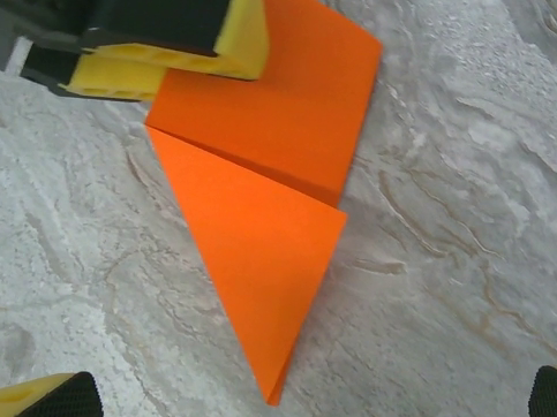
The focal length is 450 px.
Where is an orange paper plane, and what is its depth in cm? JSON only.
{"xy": [256, 152], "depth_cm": 20.5}
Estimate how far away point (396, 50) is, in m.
0.26
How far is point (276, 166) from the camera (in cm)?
20.8
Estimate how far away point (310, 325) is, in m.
0.21
